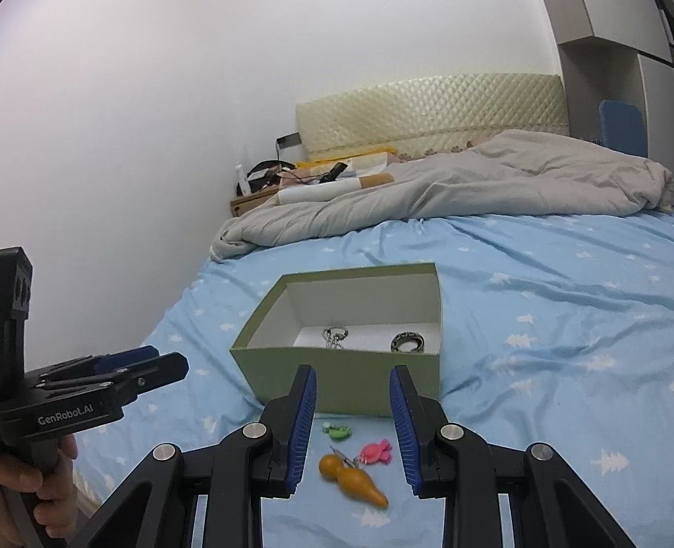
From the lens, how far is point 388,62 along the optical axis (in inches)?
60.88

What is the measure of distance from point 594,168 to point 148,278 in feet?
5.810

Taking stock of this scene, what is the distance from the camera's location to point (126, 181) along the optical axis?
3.370ft

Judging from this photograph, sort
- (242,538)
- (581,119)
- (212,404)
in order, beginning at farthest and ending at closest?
(581,119), (212,404), (242,538)

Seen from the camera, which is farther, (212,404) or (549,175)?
(549,175)

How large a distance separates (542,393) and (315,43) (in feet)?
7.003

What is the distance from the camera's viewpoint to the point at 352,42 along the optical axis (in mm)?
1526

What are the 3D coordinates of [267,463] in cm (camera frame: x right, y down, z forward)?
(-1.9, 4.8, 6.6)

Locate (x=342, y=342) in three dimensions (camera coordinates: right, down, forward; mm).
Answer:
(9, 108, 469)

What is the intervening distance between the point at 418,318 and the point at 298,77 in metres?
1.893

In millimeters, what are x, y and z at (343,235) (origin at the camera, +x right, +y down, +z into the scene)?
(18, -113, 882)

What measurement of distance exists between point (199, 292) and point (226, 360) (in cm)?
37.9

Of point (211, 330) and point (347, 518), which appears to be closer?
point (347, 518)

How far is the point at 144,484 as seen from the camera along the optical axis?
0.049 meters

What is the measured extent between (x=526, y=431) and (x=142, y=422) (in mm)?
558

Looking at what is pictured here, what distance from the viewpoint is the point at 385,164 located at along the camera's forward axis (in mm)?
1455

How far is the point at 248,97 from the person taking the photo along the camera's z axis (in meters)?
1.810

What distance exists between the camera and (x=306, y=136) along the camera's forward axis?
1.831m

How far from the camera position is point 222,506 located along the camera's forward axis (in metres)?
0.048

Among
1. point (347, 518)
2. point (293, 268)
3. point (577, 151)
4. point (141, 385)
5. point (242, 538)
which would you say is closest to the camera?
point (242, 538)

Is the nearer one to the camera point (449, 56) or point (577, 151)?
point (577, 151)

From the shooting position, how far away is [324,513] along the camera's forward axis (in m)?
0.231

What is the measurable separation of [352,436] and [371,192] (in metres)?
0.732
